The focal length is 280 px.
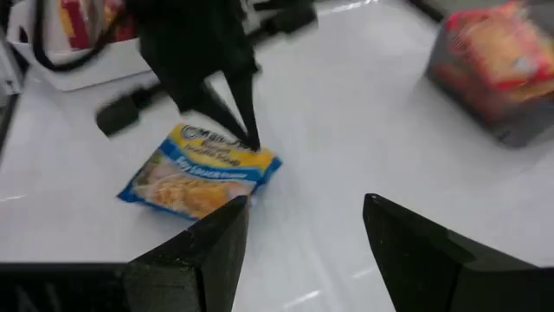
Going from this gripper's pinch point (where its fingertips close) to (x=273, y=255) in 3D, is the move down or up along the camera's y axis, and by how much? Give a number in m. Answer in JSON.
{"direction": "down", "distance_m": 0.076}

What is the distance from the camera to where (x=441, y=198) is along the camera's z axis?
1.006ft

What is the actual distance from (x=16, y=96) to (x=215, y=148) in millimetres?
343

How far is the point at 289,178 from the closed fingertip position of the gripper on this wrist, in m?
0.21

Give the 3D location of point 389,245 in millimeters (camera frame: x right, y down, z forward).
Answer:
(34, 27, 85)

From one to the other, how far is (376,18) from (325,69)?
0.20 m

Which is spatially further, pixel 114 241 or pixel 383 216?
pixel 114 241

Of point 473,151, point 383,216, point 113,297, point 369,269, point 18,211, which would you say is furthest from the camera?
point 473,151

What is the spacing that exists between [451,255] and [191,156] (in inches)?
10.87

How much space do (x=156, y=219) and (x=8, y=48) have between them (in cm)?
38.5

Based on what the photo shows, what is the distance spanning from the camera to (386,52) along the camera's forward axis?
47.5 centimetres

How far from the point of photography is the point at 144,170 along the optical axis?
0.30m

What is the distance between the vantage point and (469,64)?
366mm

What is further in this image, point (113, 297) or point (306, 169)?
point (306, 169)

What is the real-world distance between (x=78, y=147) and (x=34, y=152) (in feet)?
0.17

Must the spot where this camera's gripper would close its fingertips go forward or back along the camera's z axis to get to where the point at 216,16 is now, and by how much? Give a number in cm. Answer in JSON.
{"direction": "forward", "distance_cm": 4.1}

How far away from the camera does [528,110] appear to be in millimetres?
313

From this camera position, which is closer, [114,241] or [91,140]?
[114,241]

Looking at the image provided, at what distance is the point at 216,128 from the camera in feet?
1.19

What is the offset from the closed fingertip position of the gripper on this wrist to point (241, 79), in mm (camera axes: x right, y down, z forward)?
(-38, -77, 101)

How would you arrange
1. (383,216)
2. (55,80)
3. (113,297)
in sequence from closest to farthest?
1. (113,297)
2. (383,216)
3. (55,80)

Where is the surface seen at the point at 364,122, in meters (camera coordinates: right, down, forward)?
(0.116, -0.047, 0.376)

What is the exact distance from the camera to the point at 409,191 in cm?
31.2

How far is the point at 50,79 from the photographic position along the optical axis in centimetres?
39.1

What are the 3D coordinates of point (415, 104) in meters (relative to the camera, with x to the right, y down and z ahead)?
(0.196, -0.076, 0.399)

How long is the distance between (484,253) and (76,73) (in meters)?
0.49

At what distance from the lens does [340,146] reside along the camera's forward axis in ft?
1.15
